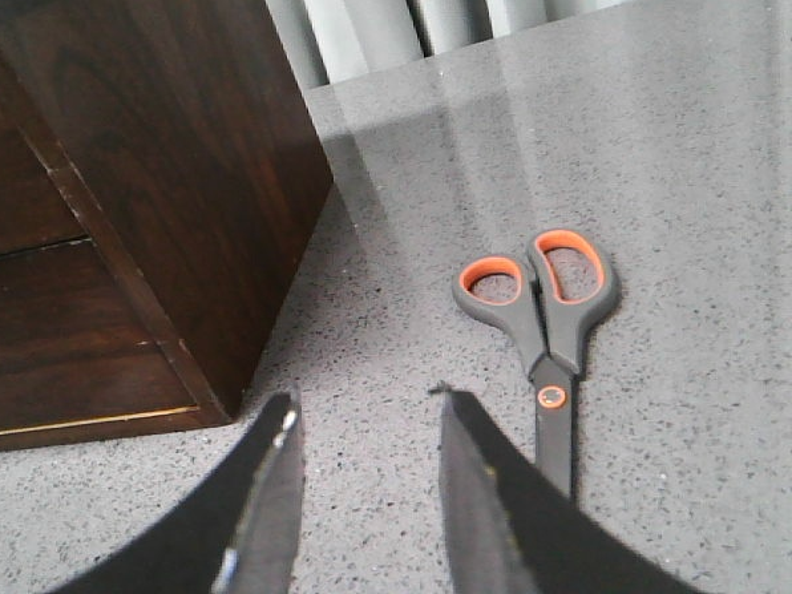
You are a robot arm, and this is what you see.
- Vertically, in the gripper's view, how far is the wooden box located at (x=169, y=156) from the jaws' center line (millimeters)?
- Up: 11 millimeters
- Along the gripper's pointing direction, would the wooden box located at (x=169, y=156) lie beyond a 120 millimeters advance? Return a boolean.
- True
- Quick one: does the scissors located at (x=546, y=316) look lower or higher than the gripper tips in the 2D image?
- Higher
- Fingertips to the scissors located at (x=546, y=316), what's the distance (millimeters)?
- 198 millimeters
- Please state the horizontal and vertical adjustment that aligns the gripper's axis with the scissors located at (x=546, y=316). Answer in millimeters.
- Right: 82 millimeters; down: 58 millimeters
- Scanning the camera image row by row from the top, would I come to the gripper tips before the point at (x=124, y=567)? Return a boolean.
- True
